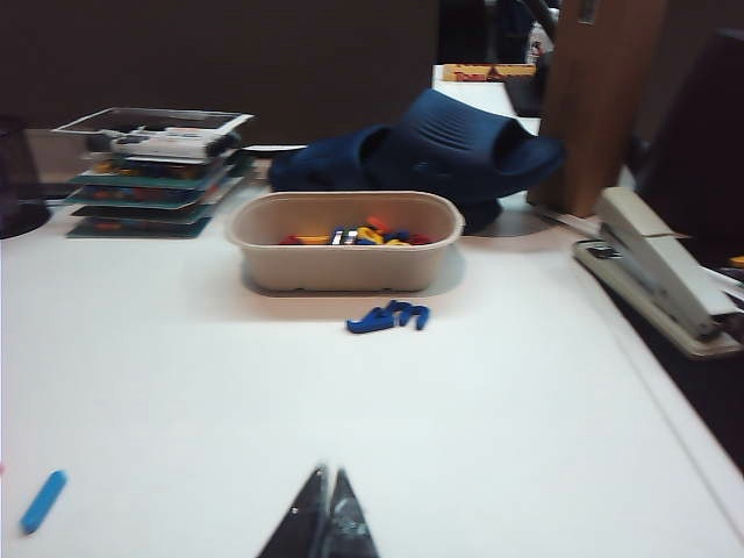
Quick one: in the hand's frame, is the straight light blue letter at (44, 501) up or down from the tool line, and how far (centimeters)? down by 14.4
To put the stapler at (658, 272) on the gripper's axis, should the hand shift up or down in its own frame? down
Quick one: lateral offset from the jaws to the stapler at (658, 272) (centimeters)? right by 20.4
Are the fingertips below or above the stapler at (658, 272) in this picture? below
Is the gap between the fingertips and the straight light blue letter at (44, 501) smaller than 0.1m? no
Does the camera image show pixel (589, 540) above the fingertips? no
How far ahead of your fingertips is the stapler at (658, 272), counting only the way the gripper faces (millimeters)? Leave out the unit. 268
